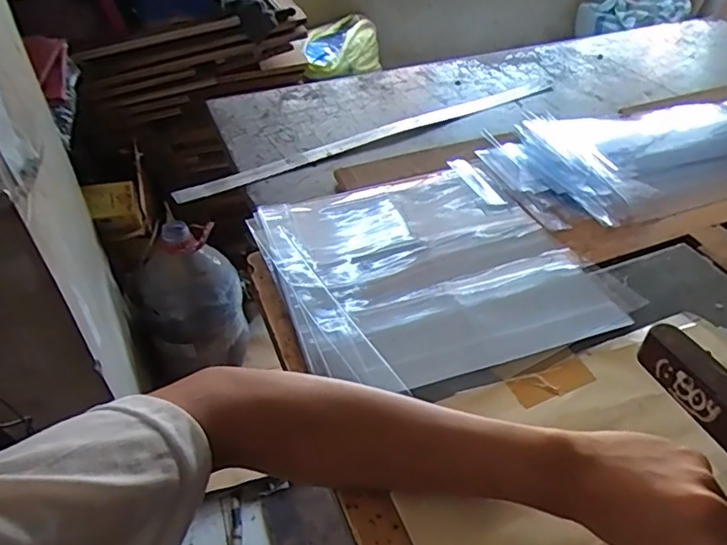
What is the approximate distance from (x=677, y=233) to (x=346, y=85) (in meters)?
0.55

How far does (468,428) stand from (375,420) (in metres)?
0.06

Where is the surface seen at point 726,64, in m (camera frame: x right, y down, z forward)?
(0.649, -0.372, 0.978)

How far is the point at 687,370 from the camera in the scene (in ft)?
1.17

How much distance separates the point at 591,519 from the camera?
1.101 feet

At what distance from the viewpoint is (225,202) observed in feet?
5.28

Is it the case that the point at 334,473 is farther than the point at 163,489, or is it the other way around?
the point at 334,473

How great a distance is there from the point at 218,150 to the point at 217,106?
2.488 ft

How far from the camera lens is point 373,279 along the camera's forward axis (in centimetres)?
58.6

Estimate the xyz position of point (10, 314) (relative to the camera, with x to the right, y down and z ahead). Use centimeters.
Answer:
(-48.9, 5.8, 81.0)

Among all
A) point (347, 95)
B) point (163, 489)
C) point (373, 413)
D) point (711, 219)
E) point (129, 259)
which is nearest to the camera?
point (163, 489)

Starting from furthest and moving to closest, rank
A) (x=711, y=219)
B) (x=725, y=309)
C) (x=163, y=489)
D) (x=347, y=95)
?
1. (x=347, y=95)
2. (x=711, y=219)
3. (x=725, y=309)
4. (x=163, y=489)

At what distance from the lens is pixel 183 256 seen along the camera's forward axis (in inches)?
50.29

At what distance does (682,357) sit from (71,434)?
1.231 ft

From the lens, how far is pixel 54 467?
0.30 meters

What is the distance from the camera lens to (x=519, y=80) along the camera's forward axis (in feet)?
3.08

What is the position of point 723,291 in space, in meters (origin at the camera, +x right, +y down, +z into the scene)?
(0.344, 0.018, 0.525)

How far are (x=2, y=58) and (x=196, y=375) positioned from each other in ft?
2.22

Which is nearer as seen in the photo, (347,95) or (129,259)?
(347,95)

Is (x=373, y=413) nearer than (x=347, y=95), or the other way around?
(x=373, y=413)

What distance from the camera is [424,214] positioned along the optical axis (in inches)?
24.74

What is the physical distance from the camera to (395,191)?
2.159 ft

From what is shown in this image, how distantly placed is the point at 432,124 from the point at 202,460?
0.59m
